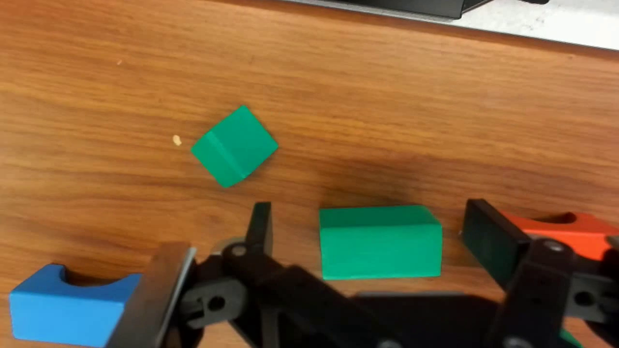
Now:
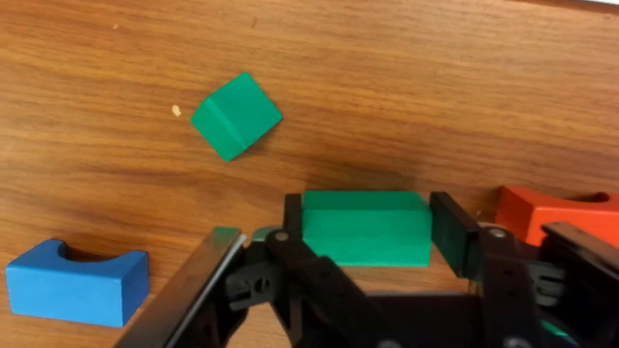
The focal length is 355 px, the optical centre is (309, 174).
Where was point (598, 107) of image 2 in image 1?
[564, 136]
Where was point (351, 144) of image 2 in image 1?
[343, 170]
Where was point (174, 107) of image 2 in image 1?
[175, 137]
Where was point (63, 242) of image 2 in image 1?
[64, 267]
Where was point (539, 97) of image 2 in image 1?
[512, 127]
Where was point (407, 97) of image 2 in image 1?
[393, 128]
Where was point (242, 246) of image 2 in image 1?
on the gripper
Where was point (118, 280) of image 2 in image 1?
[120, 303]
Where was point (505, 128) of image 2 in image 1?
[482, 156]
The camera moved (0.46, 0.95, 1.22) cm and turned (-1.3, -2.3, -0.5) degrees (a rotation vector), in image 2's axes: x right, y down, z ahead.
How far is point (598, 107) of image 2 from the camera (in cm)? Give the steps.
In image 1: (564, 136)
Lens distortion: small
Corrected for the turn = (564, 136) rotated by (1.3, 2.3, 0.5) degrees = (587, 129)
Parallax in y = 129 - 107 = 22 px
Pixels from centre = 129 - 174 = -45 px
Depth = (focal length * move down - pixels from centre * move ahead) / parallax = (355 * 0.95 - (-45) * 1.22) / 22 = (337.25 - (-54.9)) / 22 = 392.15 / 22 = 17.8 cm
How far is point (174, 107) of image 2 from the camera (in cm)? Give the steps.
In image 1: (175, 137)
Lens distortion: small
Corrected for the turn = (175, 137) rotated by (1.3, 2.3, 0.5) degrees = (191, 128)
Parallax in y = 128 - 107 = 21 px
Pixels from centre = 128 - 174 = -46 px
Depth = (focal length * move down - pixels from centre * move ahead) / parallax = (355 * 0.95 - (-46) * 1.22) / 21 = (337.25 - (-56.12)) / 21 = 393.37 / 21 = 18.7 cm
